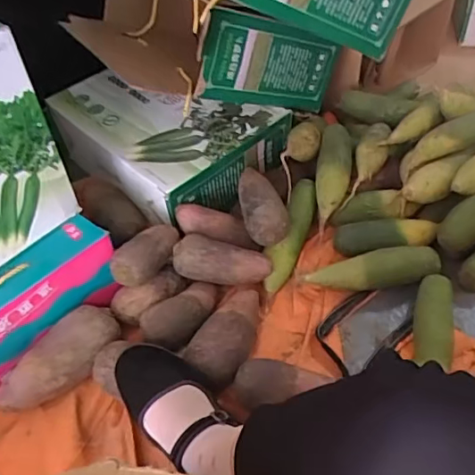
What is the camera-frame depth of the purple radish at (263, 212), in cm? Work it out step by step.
Edge pixels: (246, 168), (276, 243)
Actual size parallel to the image plane ≈ 12.8 cm
Size in the image = √((276 - 246)² + (243 - 168)²) = 81 px
Focal length ≈ 520 px
Depth = focal length × actual size / size in the image = 520 × 12.8 / 81 = 82.2 cm
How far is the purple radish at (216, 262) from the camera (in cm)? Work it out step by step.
Edge pixels: (173, 248), (267, 276)
Actual size parallel to the image plane ≈ 14.5 cm
Size in the image = √((267 - 173)² + (276 - 248)²) = 98 px
Depth = focal length × actual size / size in the image = 520 × 14.5 / 98 = 76.9 cm
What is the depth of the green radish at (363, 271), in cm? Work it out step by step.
Edge pixels: (302, 281), (438, 255)
Actual size parallel to the image plane ≈ 21.3 cm
Size in the image = √((438 - 302)² + (281 - 255)²) = 138 px
Depth = focal length × actual size / size in the image = 520 × 21.3 / 138 = 80.3 cm
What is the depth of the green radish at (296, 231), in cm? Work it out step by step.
Edge pixels: (313, 180), (265, 292)
Actual size parallel to the image plane ≈ 19.3 cm
Size in the image = √((313 - 265)² + (292 - 180)²) = 122 px
Depth = focal length × actual size / size in the image = 520 × 19.3 / 122 = 82.3 cm
